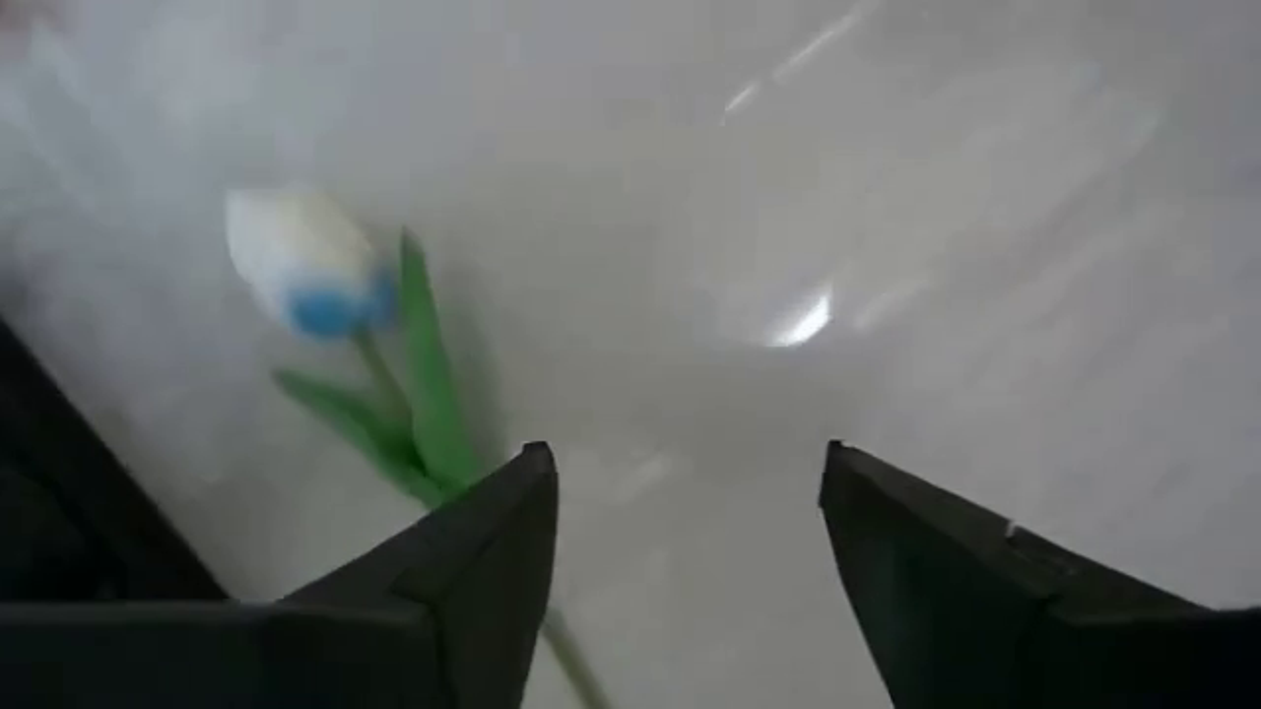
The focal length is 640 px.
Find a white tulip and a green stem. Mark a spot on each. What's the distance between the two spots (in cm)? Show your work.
White tulip: pixel (308, 264), depth ≈ 18.4 cm
Green stem: pixel (562, 652), depth ≈ 21.6 cm
Offset in the image plane ≈ 14.5 cm
Depth offset = 21.6 - 18.4 = 3.2 cm
Straight-line distance = √(offset in the image plane² + depth offset²) = √(14.5² + 3.2²) = 14.8 cm
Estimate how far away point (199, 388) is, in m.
0.210
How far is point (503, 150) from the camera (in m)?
0.200
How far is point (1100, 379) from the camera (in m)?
0.202
